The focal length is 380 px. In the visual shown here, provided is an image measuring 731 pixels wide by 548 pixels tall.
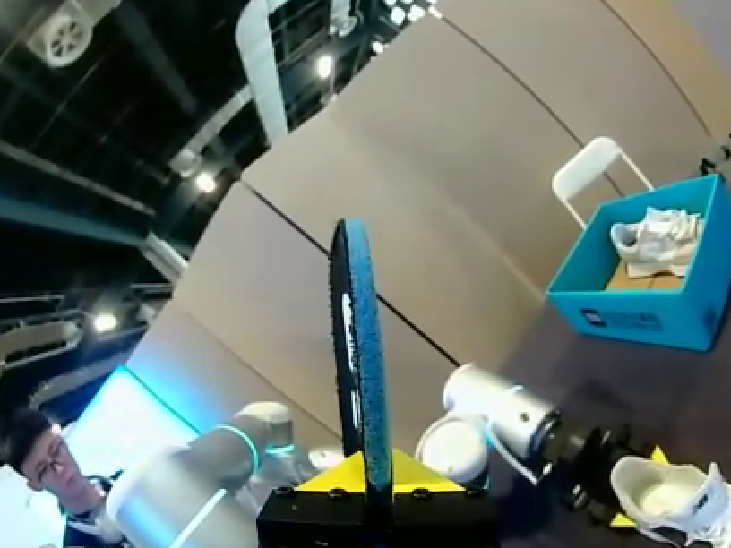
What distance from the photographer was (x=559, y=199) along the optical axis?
186.6cm

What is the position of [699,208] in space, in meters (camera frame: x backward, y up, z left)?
(-0.525, 0.155, -0.659)

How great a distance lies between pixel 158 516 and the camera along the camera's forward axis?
0.270m

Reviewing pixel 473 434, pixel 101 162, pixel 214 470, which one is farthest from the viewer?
pixel 101 162

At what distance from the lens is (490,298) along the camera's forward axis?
6.189 feet

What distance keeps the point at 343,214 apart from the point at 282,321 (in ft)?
1.987

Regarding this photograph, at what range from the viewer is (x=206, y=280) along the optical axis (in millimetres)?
1833

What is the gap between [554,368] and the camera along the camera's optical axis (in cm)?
76.8

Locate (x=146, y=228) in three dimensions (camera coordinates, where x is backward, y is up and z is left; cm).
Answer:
(-527.6, 80.5, 349.2)

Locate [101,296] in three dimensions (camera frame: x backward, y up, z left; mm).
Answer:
(-5119, -246, 4365)

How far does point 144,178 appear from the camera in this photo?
4804mm

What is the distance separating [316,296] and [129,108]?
4040 millimetres

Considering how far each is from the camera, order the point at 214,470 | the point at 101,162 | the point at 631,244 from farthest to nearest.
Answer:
the point at 101,162 > the point at 631,244 > the point at 214,470

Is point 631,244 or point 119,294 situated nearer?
point 631,244

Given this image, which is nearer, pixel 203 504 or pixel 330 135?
pixel 203 504

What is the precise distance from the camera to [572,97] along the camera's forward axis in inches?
67.82

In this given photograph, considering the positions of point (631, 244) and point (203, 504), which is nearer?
point (203, 504)

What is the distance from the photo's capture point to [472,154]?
1867 millimetres

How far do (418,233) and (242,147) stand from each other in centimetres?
439.1

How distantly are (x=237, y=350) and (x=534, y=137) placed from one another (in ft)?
6.555

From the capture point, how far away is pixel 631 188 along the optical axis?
70.30 inches

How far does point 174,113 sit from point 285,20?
77.47 inches

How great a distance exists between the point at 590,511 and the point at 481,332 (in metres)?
1.485
